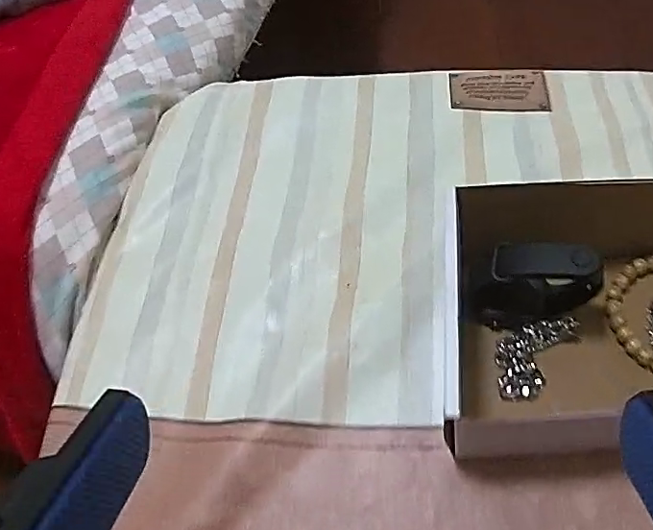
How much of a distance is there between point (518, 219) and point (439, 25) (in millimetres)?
1038

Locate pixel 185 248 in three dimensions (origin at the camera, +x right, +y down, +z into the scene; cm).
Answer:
(-9.5, -1.1, 39.1)

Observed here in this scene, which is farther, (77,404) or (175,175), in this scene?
(175,175)

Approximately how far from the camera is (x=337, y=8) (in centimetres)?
130.0

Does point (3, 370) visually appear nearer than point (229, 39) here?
Yes

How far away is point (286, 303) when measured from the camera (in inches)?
13.89

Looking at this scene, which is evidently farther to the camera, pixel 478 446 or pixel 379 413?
pixel 379 413

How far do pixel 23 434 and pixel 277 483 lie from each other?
0.332m

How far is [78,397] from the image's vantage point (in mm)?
344

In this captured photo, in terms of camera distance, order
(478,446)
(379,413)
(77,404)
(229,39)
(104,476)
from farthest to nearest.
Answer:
(229,39) → (77,404) → (379,413) → (478,446) → (104,476)

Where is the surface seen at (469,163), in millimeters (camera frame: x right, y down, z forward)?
(96, -68, 384)

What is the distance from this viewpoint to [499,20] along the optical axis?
1.174 metres

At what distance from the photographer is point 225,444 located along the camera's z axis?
1.024ft

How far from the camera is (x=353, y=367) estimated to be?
32.3 cm

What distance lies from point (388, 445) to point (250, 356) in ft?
0.317

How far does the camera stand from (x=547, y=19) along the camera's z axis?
1.152 m

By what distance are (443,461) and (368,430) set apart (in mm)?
43

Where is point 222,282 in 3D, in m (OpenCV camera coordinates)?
(-0.066, 0.012, 0.370)

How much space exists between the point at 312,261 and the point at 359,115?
0.425ft

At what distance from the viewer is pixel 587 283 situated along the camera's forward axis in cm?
27.0

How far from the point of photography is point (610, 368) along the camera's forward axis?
0.289 m

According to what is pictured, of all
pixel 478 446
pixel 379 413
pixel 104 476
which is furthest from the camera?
pixel 379 413

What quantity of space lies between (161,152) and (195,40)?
0.152 metres
